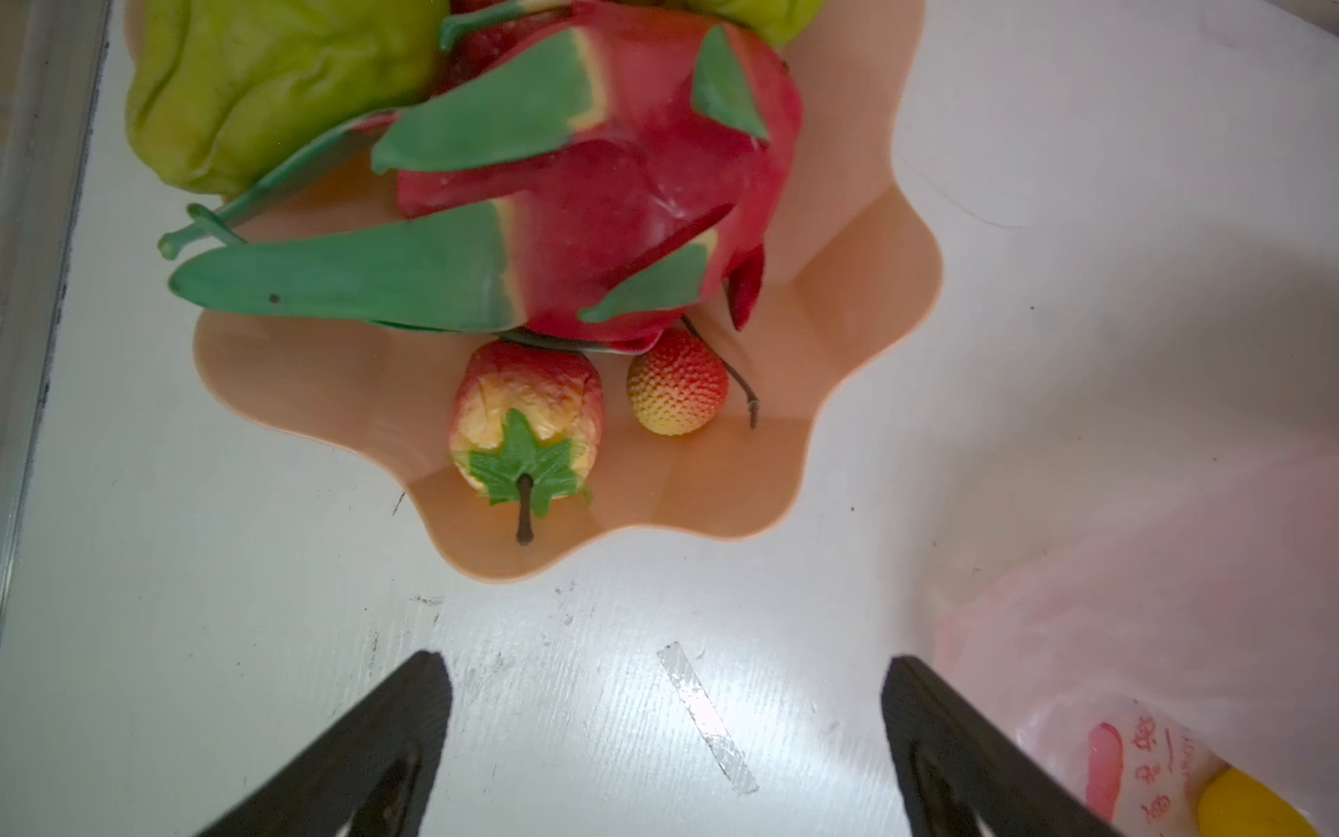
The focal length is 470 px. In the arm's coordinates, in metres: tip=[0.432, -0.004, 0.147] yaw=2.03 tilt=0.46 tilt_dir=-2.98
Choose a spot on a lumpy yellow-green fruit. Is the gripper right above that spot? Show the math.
Lumpy yellow-green fruit: at (253, 74)
Spot straight below the gripper: (623, 523)
Gap right in the picture ≈ -0.097 m
Gap up in the picture ≈ 0.131 m
Picture right, in the arm's axes = (cos(yaw), sin(yaw)) = (cos(2.03), sin(2.03)) = (-0.443, 0.896)
Picture up, in the arm's axes = (-sin(yaw), cos(yaw)) = (-0.896, -0.443)
Move = gap right * picture right + gap up * picture up = -0.097 * (-0.443, 0.896) + 0.131 * (-0.896, -0.443) = (-0.074, -0.145) m
Target = tip + move = (0.432, -0.004) + (-0.074, -0.145) = (0.358, -0.149) m
Length of the move = sqrt((-0.074)^2 + (-0.145)^2) = 0.163 m
Lined up (within 0.02 m)? 0.163 >= 0.02, so no
